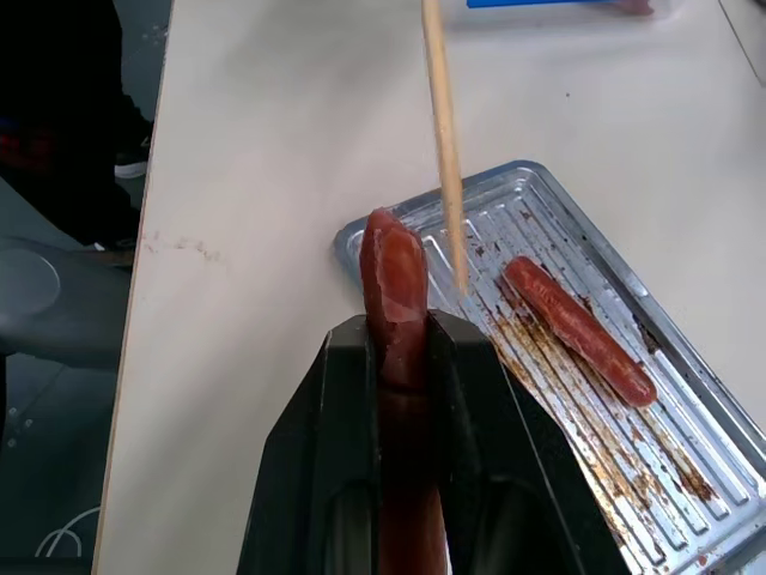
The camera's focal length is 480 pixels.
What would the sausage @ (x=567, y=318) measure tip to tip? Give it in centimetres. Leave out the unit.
9.1
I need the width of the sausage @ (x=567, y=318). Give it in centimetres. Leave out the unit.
1.8
